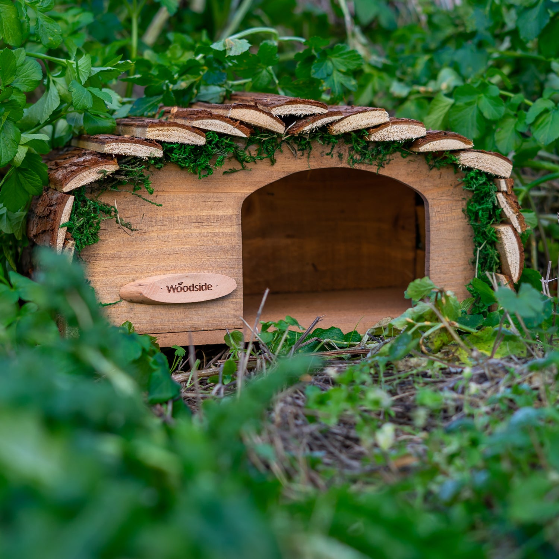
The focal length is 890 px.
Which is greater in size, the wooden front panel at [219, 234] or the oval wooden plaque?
wooden front panel
